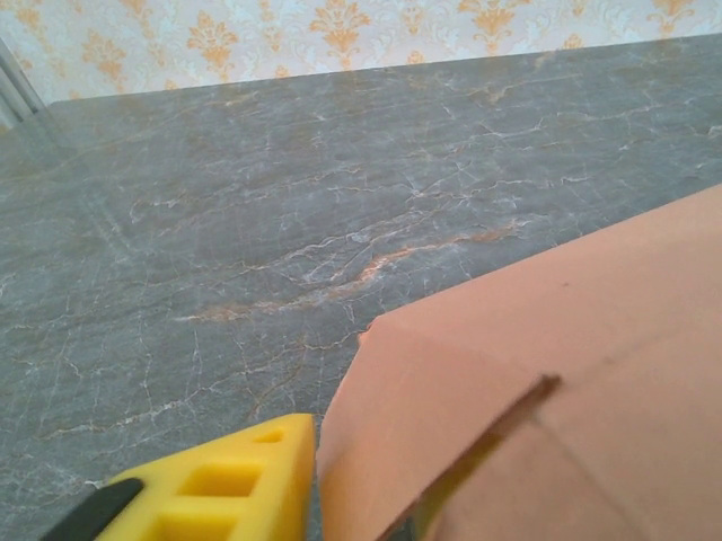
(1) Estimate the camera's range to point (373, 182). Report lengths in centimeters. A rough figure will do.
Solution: Roughly 28 centimeters.
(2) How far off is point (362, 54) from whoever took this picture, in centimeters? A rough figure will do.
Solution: Roughly 44 centimeters.
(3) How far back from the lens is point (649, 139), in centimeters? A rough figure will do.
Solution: Roughly 26 centimeters.
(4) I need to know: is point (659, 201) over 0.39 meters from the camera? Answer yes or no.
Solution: No.
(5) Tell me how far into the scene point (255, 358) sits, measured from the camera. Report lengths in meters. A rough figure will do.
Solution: Roughly 0.19 meters.
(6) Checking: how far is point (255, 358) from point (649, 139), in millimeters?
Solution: Roughly 255 millimeters.
